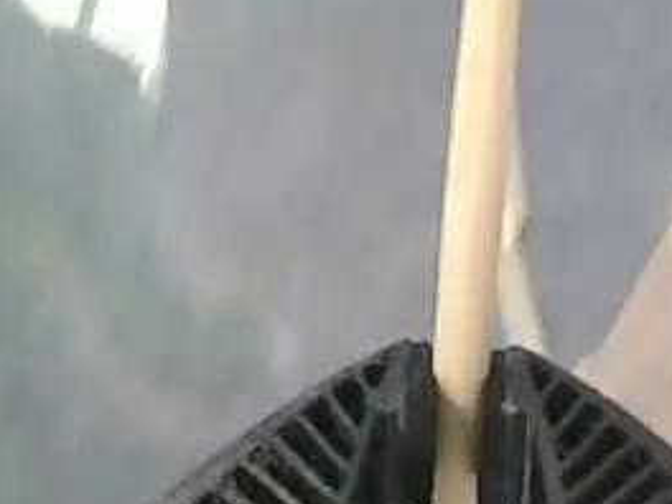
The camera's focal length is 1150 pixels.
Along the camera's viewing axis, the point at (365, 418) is 11.7 centimetres out.
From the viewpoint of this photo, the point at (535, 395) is 11.7 centimetres away.
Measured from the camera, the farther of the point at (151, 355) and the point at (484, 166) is the point at (151, 355).
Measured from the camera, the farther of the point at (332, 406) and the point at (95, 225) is the point at (95, 225).
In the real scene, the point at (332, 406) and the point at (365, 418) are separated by 0.4 centimetres, point to point.
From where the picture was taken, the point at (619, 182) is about 39.8 centimetres away.
